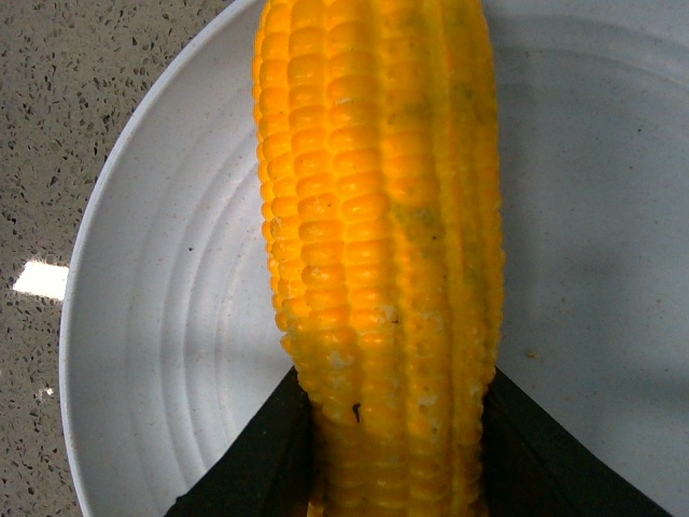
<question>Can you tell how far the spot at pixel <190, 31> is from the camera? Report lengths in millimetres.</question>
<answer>It's about 127 millimetres away.</answer>
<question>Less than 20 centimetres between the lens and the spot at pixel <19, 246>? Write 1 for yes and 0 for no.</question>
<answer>1</answer>
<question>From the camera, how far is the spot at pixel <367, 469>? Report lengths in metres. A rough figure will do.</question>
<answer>Roughly 0.08 metres.</answer>
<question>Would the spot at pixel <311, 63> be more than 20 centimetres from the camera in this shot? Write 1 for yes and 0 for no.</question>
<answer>0</answer>
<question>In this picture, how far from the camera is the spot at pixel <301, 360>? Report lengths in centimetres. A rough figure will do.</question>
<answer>It's about 8 centimetres away.</answer>
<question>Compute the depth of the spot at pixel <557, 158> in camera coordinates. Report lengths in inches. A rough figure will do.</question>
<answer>Roughly 4 inches.</answer>
